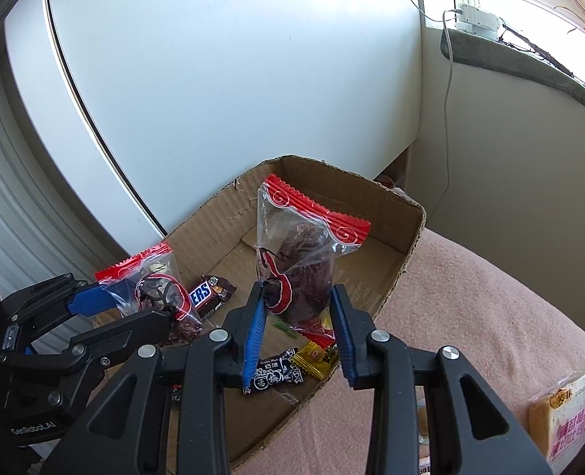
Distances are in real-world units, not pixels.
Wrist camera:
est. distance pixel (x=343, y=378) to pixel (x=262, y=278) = 112 millimeters
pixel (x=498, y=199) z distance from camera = 428 millimeters
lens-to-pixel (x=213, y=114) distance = 191 millimeters
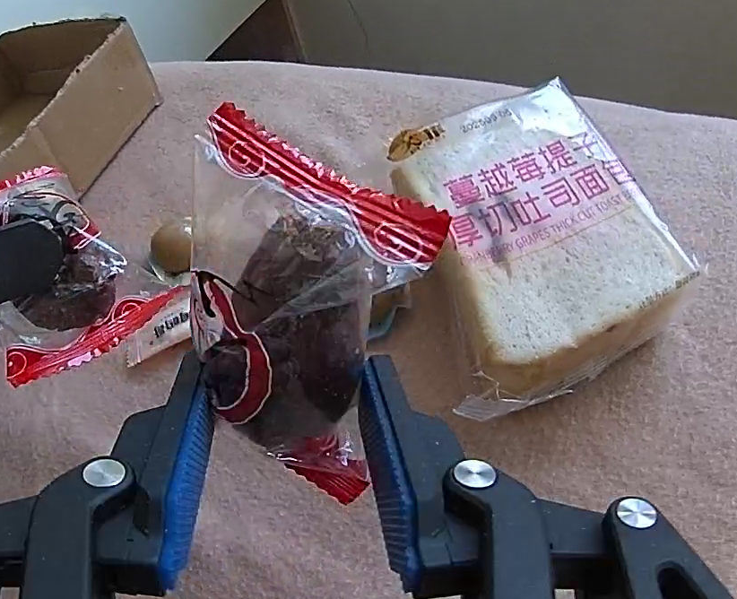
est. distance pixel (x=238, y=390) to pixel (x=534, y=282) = 107 millimeters
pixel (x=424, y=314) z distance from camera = 209 millimeters
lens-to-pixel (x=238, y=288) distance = 99 millimeters
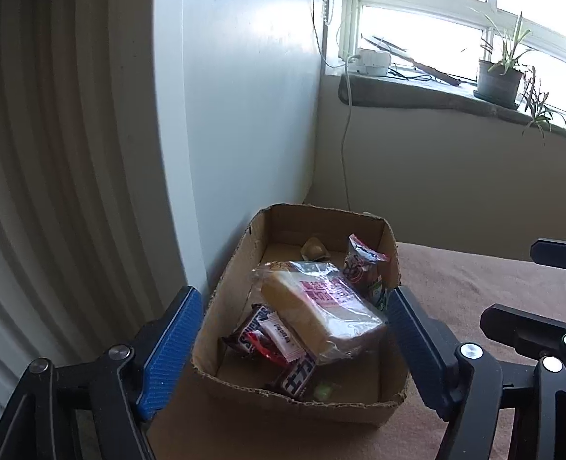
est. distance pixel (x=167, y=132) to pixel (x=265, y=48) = 225 millimeters
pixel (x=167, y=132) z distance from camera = 187 millimeters
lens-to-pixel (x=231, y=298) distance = 303 millimeters
